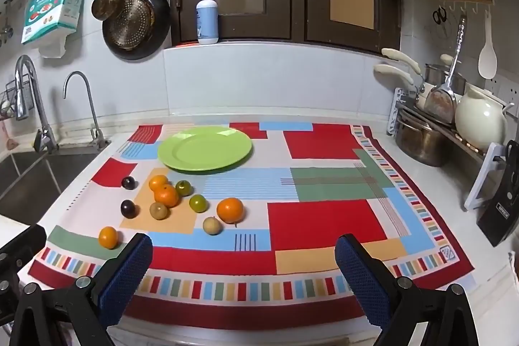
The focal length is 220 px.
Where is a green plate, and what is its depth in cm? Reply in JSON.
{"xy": [203, 147], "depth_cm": 52.5}
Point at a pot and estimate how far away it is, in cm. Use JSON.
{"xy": [417, 139], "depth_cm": 46.2}
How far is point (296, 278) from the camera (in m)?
0.24
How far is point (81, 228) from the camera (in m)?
0.29
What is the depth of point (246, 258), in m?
0.27
